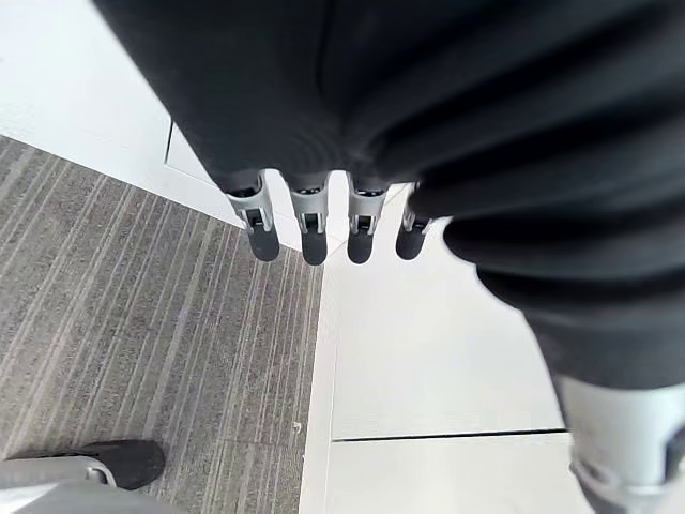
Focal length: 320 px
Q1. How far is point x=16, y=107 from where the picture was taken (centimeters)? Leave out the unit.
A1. 44.9

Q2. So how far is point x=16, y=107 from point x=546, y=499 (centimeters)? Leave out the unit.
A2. 77.0

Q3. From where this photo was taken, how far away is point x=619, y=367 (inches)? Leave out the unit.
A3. 2.6

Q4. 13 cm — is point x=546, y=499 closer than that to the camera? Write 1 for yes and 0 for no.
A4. 0

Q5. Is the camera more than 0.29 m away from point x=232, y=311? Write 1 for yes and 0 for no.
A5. 1

